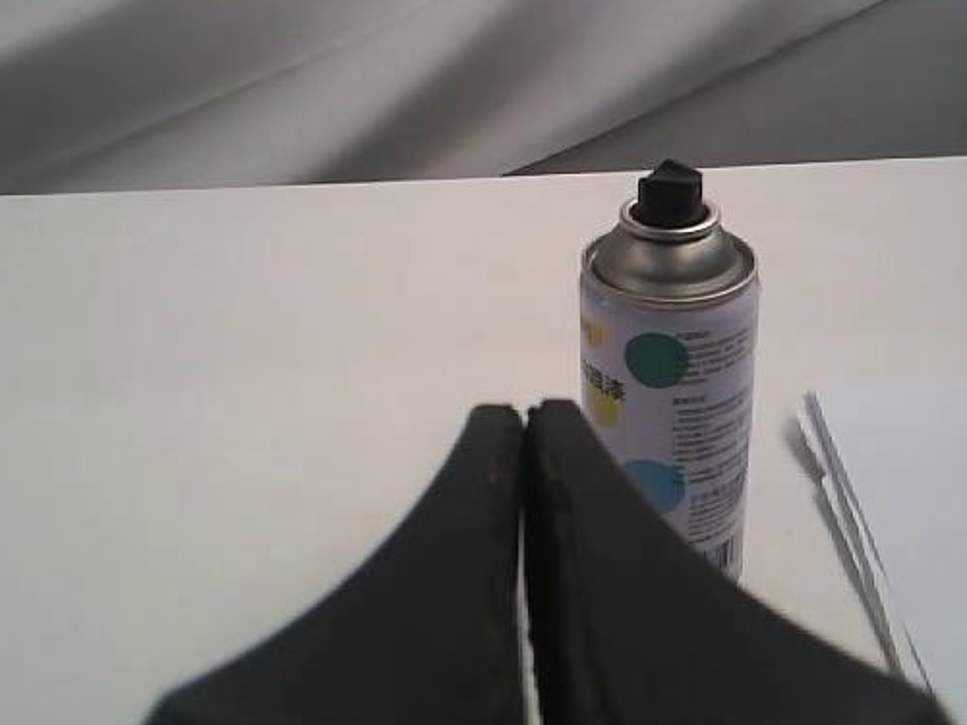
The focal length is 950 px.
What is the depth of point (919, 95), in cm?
95.8
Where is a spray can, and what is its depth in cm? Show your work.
Position in the image: (670, 279)
Edge pixels: (583, 361), (753, 372)
Apparent size = √((753 - 583)² + (372 - 361)²) = 170 px
True size ≈ 5.3 cm
Depth = focal length × true size / apparent size = 950 × 5.3 / 170 = 29.6 cm
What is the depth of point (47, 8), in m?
0.896
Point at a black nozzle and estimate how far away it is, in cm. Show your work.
Position in the image: (670, 190)
Edge pixels: (639, 187), (705, 205)
Apparent size = √((705 - 639)² + (205 - 187)²) = 68 px
True size ≈ 2.1 cm
Depth = focal length × true size / apparent size = 950 × 2.1 / 68 = 29.3 cm
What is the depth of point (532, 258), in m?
0.600
